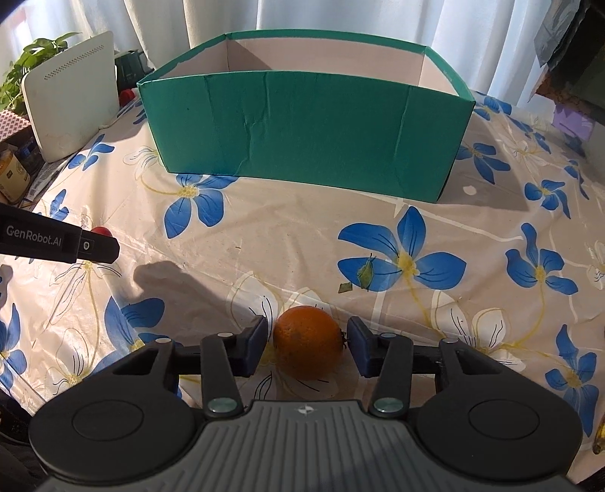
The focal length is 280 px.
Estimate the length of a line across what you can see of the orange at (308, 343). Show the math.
Physical size ≈ 3.7 cm
Endpoints: (308, 305), (308, 380)
Size in the image = 380 - 305 = 75 px
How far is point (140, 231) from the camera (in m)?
0.224
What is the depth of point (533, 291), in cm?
18.7
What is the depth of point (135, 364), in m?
0.070
